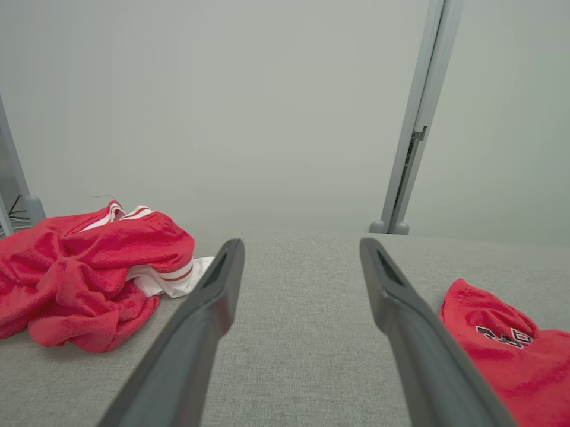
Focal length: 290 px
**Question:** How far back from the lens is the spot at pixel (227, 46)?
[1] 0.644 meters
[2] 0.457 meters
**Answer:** 1

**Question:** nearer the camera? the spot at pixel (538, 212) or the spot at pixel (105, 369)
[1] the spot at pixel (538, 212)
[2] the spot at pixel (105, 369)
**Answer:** 2

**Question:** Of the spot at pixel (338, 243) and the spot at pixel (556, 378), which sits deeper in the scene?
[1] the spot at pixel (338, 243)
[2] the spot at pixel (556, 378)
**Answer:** 1

